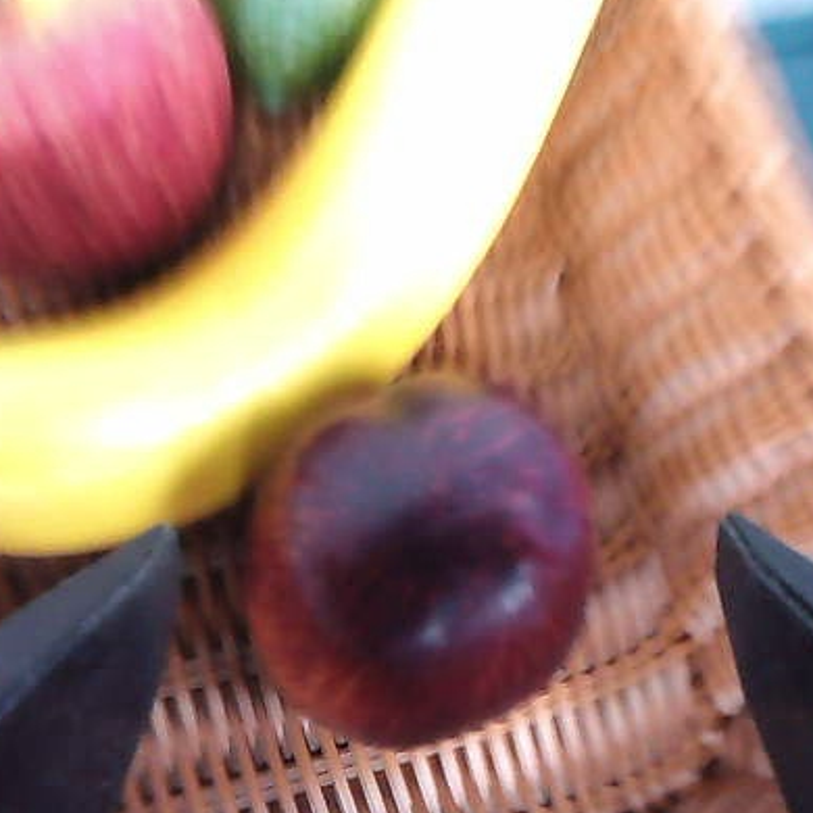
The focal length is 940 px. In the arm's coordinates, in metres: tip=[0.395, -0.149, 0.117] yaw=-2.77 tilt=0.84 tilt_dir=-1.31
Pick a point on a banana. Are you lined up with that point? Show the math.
Banana: pixel (332, 213)
Going straight down, the gripper lands at: (443, 579)
Offset right in the picture ≈ -0.020 m
Offset up in the picture ≈ 0.072 m
Picture right, in the arm's axes = (cos(yaw), sin(yaw)) = (cos(-2.77), sin(-2.77)) = (-0.932, -0.363)
Picture up, in the arm's axes = (-sin(yaw), cos(yaw)) = (0.363, -0.932)
Move = offset right · picture right + offset up · picture up = -0.020 · (-0.932, -0.363) + 0.072 · (0.363, -0.932) = (0.045, -0.060) m
Goal = tip + move = (0.395, -0.149) + (0.045, -0.060) = (0.440, -0.209) m
Distance to move = √(0.045² + (-0.060)²) = 0.075 m
Lined up (within 0.02 m)? 0.075 ≥ 0.02, so no
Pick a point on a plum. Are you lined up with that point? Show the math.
Plum: pixel (417, 557)
Going straight down, the gripper lands at: (443, 579)
Offset right in the picture ≈ -0.004 m
Offset up in the picture ≈ 0.003 m
Picture right, in the arm's axes = (cos(yaw), sin(yaw)) = (cos(-2.77), sin(-2.77)) = (-0.932, -0.363)
Picture up, in the arm's axes = (-sin(yaw), cos(yaw)) = (0.363, -0.932)
Move = offset right · picture right + offset up · picture up = -0.004 · (-0.932, -0.363) + 0.003 · (0.363, -0.932) = (0.005, -0.001) m
Goal = tip + move = (0.395, -0.149) + (0.005, -0.001) = (0.400, -0.150) m
Distance to move = √(0.005² + (-0.001)²) = 0.005 m
Lined up (within 0.02 m)? 0.005 < 0.02, so yes
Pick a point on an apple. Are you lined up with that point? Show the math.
Apple: pixel (7, 48)
Going straight down, the gripper lands at: (443, 579)
Offset right in the picture ≈ -0.075 m
Offset up in the picture ≈ 0.084 m
Picture right, in the arm's axes = (cos(yaw), sin(yaw)) = (cos(-2.77), sin(-2.77)) = (-0.932, -0.363)
Picture up, in the arm's axes = (-sin(yaw), cos(yaw)) = (0.363, -0.932)
Move = offset right · picture right + offset up · picture up = -0.075 · (-0.932, -0.363) + 0.084 · (0.363, -0.932) = (0.100, -0.051) m
Goal = tip + move = (0.395, -0.149) + (0.100, -0.051) = (0.495, -0.200) m
Distance to move = √(0.100² + (-0.051)²) = 0.112 m
Lined up (within 0.02 m)? 0.112 ≥ 0.02, so no
